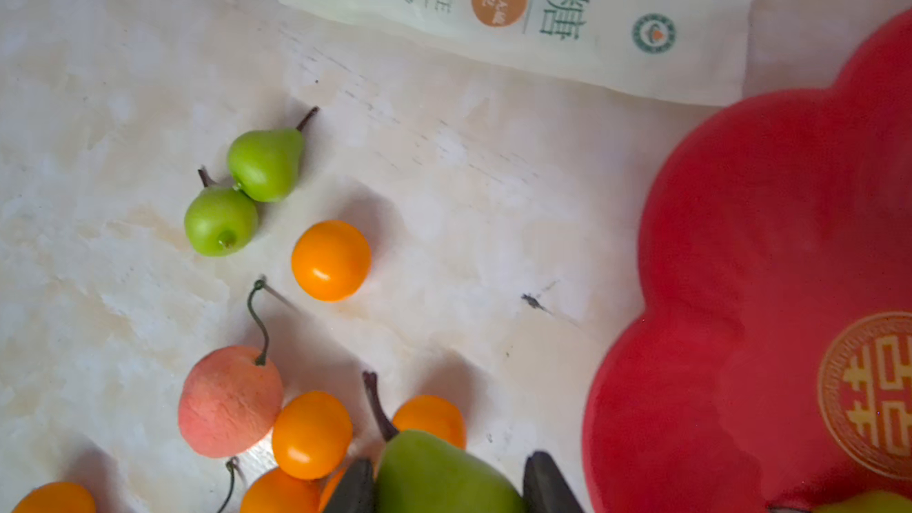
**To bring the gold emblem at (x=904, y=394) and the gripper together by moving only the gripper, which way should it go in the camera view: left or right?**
Right

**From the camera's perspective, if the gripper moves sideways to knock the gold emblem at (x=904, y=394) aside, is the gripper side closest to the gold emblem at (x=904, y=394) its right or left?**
Right

